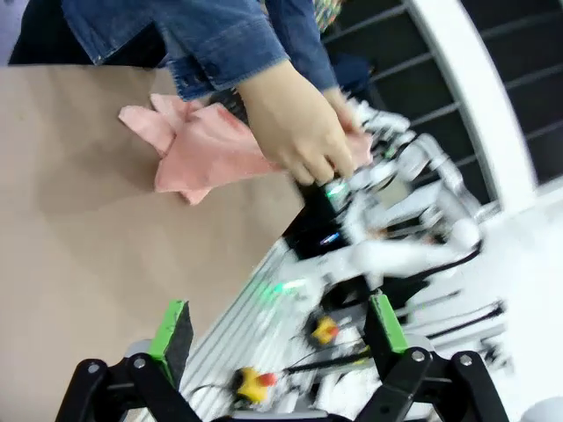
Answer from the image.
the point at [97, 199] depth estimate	472 millimeters
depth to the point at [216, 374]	735 millimeters
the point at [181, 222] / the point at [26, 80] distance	421 millimeters
